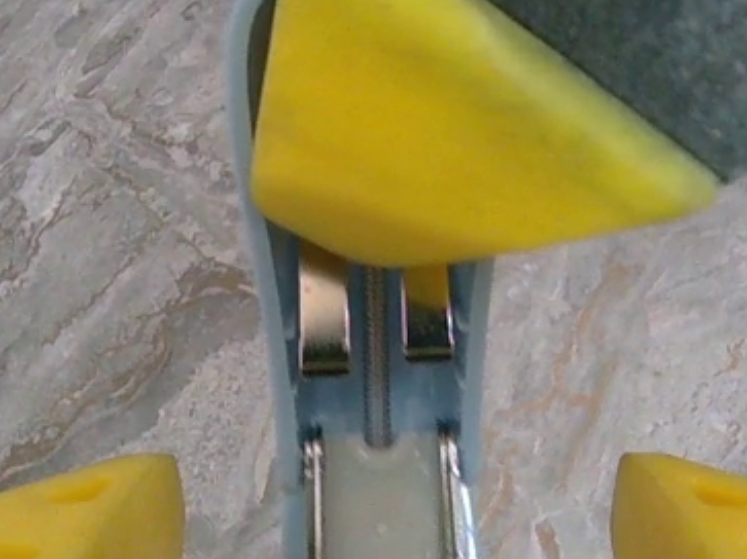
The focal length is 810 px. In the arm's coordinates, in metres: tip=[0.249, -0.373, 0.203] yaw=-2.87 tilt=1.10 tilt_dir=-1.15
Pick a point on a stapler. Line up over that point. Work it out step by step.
Stapler: at (379, 527)
Where the gripper would land: (396, 499)
Gap right in the picture ≈ -0.001 m
Gap up in the picture ≈ -0.004 m
Picture right, in the arm's axes = (cos(yaw), sin(yaw)) = (cos(-2.87), sin(-2.87)) = (-0.963, -0.268)
Picture up, in the arm's axes = (-sin(yaw), cos(yaw)) = (0.268, -0.963)
Move = gap right * picture right + gap up * picture up = -0.001 * (-0.963, -0.268) + (-0.004) * (0.268, -0.963) = (0.000, 0.004) m
Goal = tip + move = (0.249, -0.373) + (0.000, 0.004) = (0.249, -0.369) m
Distance to move = sqrt(0.000^2 + 0.004^2) = 0.004 m
Lined up already (within 0.02 m)? 0.004 < 0.02, so yes
